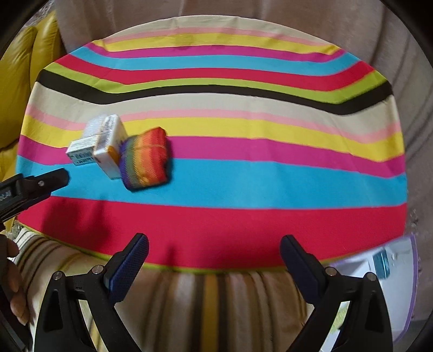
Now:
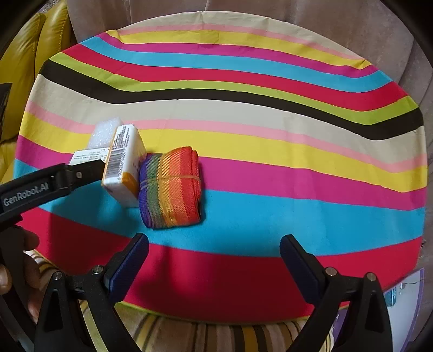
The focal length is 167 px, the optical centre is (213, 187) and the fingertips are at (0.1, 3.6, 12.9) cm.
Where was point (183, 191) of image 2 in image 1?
[152, 155]
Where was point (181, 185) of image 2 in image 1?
[151, 152]
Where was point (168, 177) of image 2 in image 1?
[142, 147]
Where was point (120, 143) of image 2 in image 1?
[107, 128]
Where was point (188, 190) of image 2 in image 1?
[157, 156]
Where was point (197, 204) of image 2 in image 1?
[164, 167]
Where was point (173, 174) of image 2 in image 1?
[146, 145]
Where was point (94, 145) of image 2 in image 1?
[87, 135]
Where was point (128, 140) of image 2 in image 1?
[113, 125]
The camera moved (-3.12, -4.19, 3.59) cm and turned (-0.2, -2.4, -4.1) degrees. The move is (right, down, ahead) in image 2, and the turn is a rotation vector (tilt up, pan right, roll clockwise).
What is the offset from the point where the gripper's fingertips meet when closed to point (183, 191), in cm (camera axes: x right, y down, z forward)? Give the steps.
In image 1: (152, 155)
Lens distortion: small
Without the rotation = (152, 155) rotated by (0.2, 2.4, 4.1) degrees = (162, 151)
Parallax in y = 151 - 191 = -40 px
Pixels from centre = 151 - 187 = -36 px
Depth = (focal length · move down - pixels from centre · move ahead) / parallax = (167 · (-4.19) - (-36) · 3.59) / (-40) = (-699.73 - (-129.24)) / (-40) = -570.49 / (-40) = 14.3 cm
Right of the camera = (x - centre x) · depth / focal length = (183 - 213) · 14.3 / 167 = -2.6 cm
Down from the camera = (y - centre y) · depth / focal length = (191 - 187) · 14.3 / 167 = 0.3 cm
Offset = (right, down, depth) - fingertips = (-2.6, 0.3, 14.3) - (0.1, 3.6, 12.9) = (-2.7, -3.3, 1.4) cm
Between the fingers? no
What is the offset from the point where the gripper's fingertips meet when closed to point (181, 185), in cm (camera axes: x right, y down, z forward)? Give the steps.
In image 1: (151, 152)
Lens distortion: too large to triangulate
Depth by eye ≈ 13.5 cm
Right of the camera = (x - centre x) · depth / focal length = (181 - 213) · 13.5 / 167 = -2.6 cm
Down from the camera = (y - centre y) · depth / focal length = (185 - 187) · 13.5 / 167 = -0.2 cm
Offset = (right, down, depth) - fingertips = (-2.6, -0.2, 13.5) - (0.1, 3.6, 12.9) = (-2.7, -3.8, 0.6) cm
Between the fingers? no
